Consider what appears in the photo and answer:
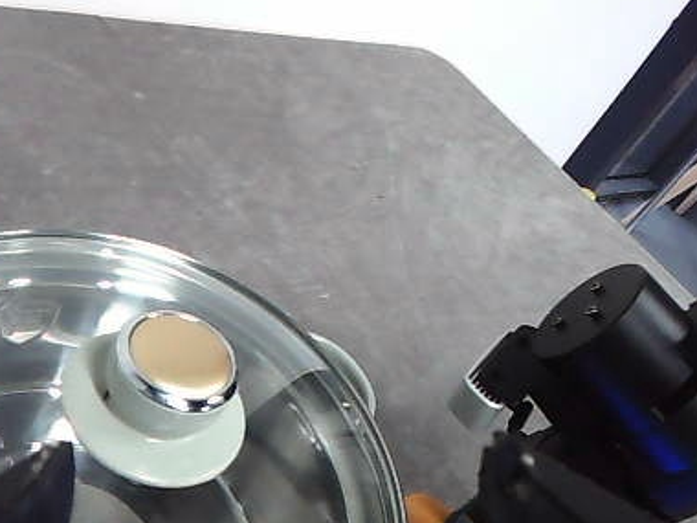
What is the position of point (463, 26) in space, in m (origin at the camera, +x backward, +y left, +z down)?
(-1.166, -0.154, -0.319)

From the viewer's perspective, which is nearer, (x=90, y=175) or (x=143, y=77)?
(x=90, y=175)

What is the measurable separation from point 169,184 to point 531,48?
2.652 ft

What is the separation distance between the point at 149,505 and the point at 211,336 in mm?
174

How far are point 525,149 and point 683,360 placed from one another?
736 millimetres

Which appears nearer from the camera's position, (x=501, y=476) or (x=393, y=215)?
(x=501, y=476)

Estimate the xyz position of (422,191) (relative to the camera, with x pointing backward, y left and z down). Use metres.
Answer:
(-0.864, -0.075, -0.071)

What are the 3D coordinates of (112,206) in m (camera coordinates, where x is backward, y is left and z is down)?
(-0.618, 0.178, -0.042)

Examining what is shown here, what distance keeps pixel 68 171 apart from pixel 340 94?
0.391 meters

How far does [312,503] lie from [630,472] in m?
0.141

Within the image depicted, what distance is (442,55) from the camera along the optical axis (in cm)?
119.0

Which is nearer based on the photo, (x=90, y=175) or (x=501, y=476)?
(x=501, y=476)

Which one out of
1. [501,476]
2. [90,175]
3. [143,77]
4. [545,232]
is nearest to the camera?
[501,476]

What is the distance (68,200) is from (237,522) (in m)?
0.302

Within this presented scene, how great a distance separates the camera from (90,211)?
60.2 centimetres

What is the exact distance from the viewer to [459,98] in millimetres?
1094

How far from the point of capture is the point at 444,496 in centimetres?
56.8

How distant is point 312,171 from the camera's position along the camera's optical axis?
0.790m

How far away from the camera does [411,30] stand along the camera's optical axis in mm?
1109

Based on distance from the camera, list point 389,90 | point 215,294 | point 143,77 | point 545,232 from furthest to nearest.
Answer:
point 389,90 > point 545,232 > point 143,77 > point 215,294

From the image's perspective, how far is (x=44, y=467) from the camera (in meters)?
0.113

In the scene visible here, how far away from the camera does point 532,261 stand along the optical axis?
33.99 inches

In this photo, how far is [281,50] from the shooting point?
0.949 metres
